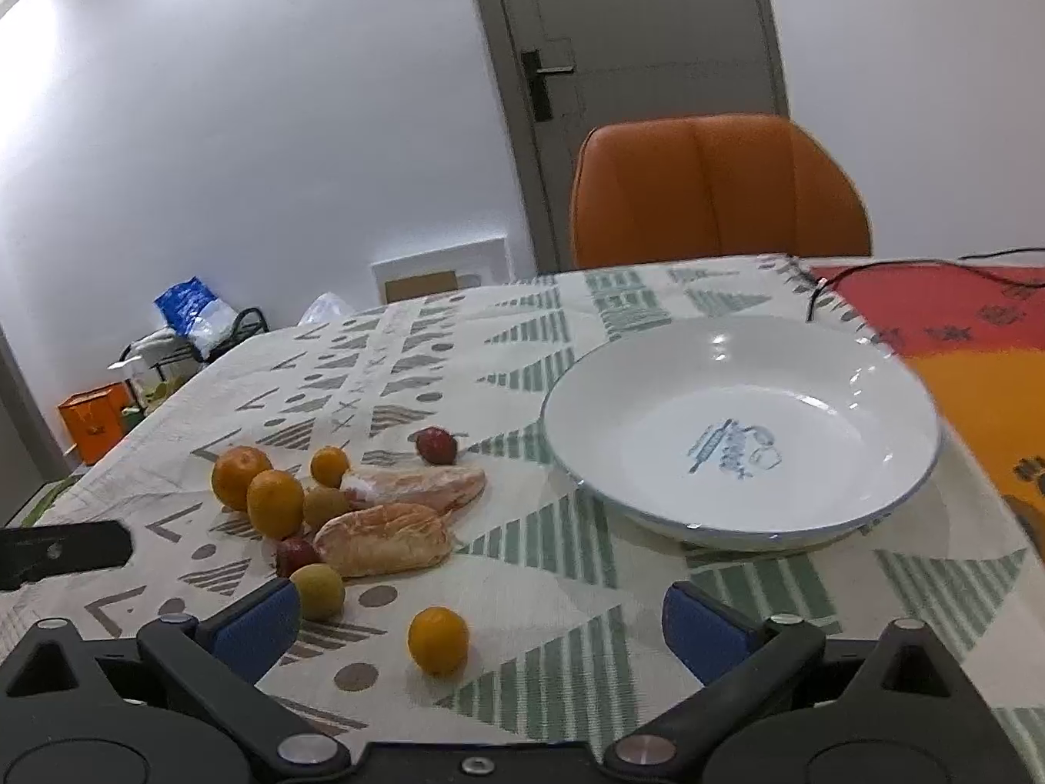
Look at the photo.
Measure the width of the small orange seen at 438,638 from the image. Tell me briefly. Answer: About 2.3 centimeters.
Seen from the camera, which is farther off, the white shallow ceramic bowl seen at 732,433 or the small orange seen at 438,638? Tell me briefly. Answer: Farther: the white shallow ceramic bowl
